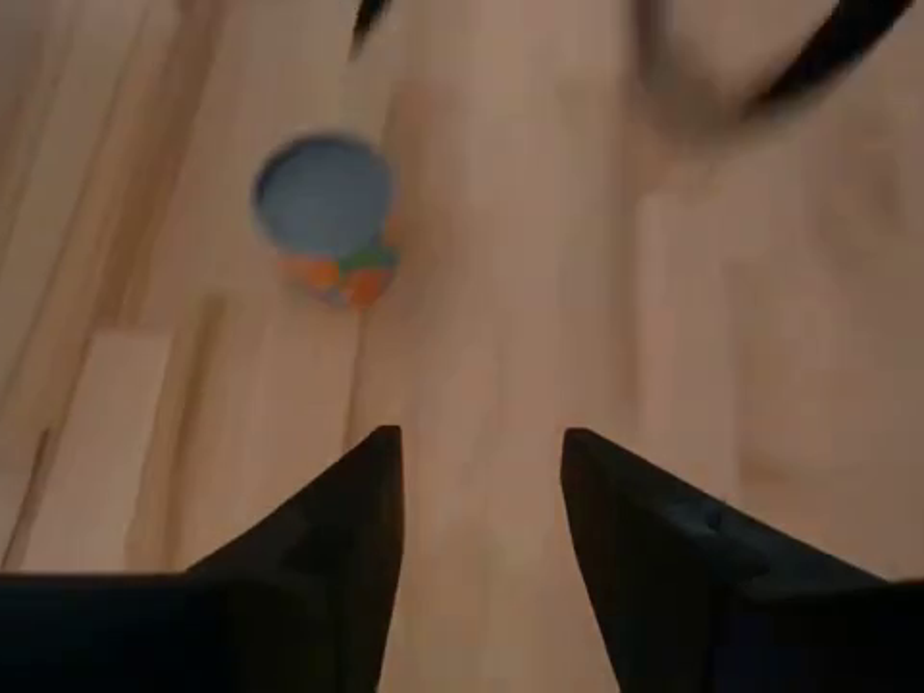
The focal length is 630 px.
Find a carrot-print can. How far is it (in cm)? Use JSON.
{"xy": [322, 199], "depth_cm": 27.1}
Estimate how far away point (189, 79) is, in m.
0.37
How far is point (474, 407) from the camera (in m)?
0.31
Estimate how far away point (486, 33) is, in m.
0.38
